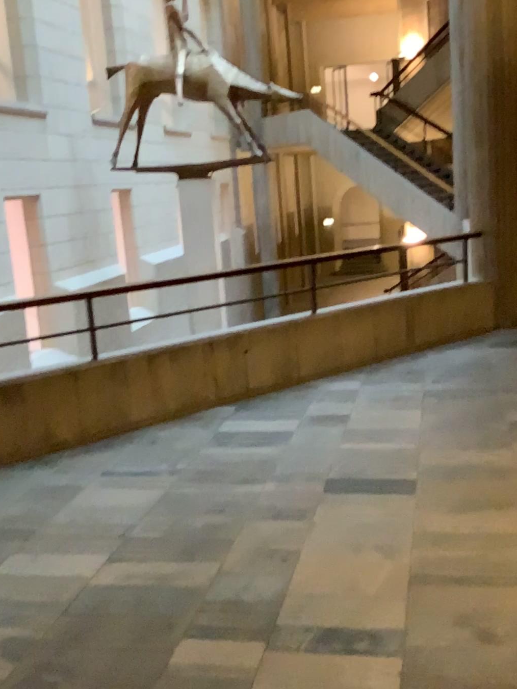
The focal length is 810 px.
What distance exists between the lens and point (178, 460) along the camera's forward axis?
15.0 ft

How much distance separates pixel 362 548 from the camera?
3.36m

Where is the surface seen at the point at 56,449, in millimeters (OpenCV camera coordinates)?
(-1220, 632, 4979)

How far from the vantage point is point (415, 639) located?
2.67 metres

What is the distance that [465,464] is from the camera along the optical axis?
4161mm

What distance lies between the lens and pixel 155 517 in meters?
3.82

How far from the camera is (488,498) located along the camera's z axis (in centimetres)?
373

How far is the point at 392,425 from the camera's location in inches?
191

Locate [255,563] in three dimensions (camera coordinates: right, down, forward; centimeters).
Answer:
(-1, 89, 330)

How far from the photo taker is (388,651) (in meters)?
2.62

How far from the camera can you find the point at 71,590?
3216 millimetres

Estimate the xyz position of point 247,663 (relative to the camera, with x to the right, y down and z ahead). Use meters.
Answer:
(-0.03, 1.02, 2.63)
